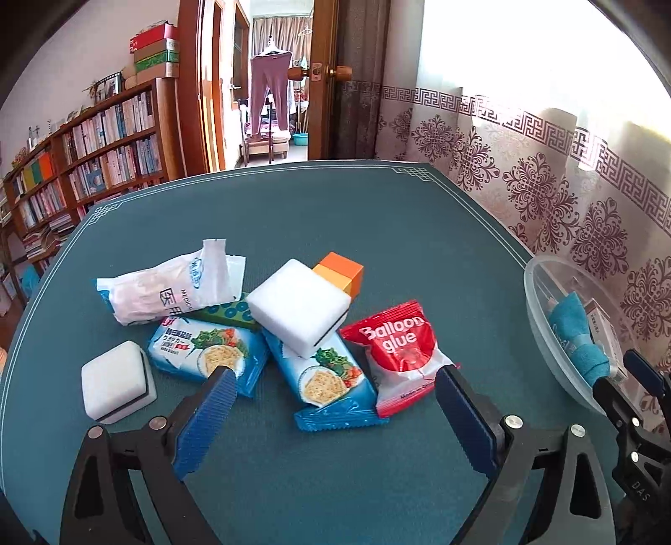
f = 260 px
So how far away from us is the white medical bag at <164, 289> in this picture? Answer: The white medical bag at <164, 289> sits about 157 millimetres away.
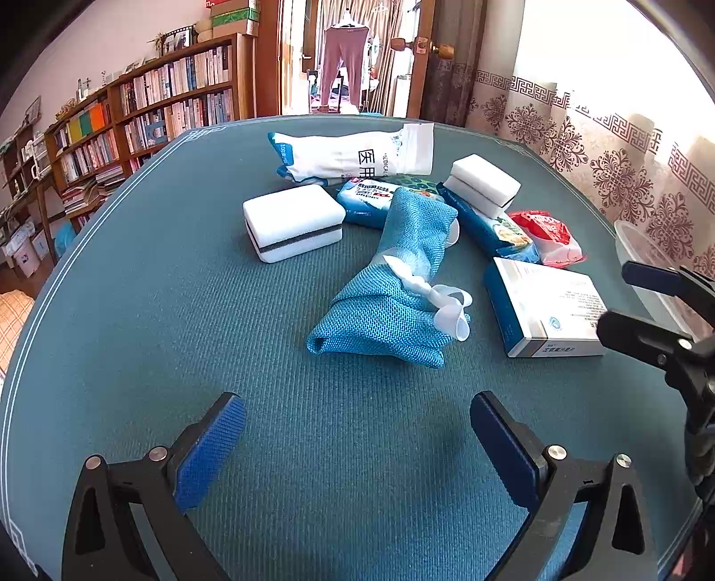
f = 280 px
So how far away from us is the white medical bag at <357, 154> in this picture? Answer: The white medical bag at <357, 154> sits about 192 millimetres away.
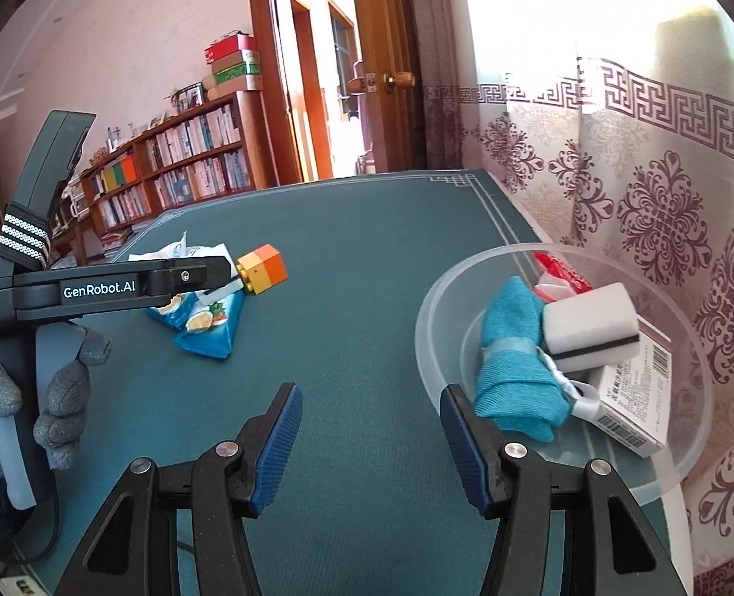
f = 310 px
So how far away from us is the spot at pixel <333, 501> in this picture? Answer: The spot at pixel <333, 501> sits about 134 millimetres away.
